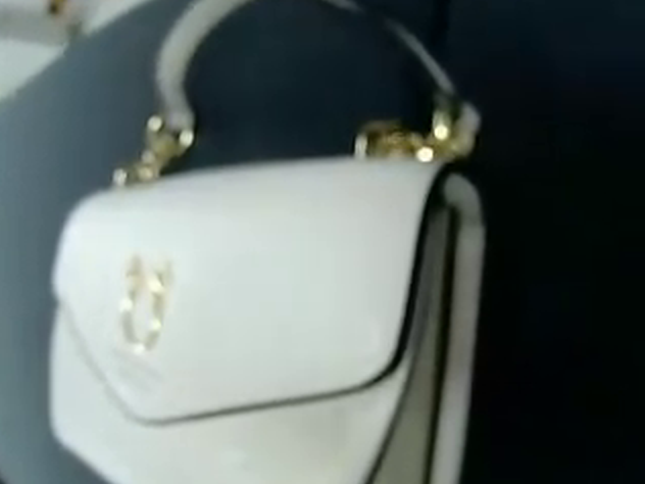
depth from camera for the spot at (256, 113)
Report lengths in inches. It's about 7.7 in away.
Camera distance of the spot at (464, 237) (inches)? 5.0 in or so.
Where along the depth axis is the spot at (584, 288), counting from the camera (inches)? I'd say 4.5 in.
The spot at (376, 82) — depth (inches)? The camera is 6.3 in from the spot at (376, 82).
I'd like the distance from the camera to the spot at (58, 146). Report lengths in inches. Somewhere near 13.6 in.
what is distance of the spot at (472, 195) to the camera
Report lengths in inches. The camera is 5.2 in from the spot at (472, 195).
